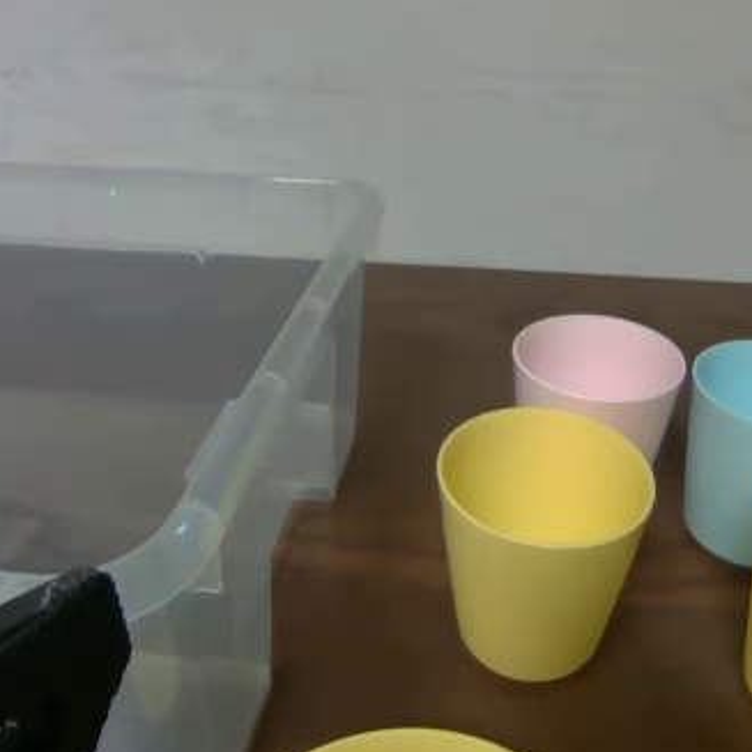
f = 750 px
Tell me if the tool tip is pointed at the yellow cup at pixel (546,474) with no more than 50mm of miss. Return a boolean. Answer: false
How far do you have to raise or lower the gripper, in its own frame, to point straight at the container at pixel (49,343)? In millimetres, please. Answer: down: 82mm
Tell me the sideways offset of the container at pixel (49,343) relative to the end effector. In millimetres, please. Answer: left: 226mm
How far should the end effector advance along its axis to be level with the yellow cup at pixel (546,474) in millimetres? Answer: 177mm
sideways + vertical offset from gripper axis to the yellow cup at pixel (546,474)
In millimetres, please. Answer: right: 29mm, down: 88mm
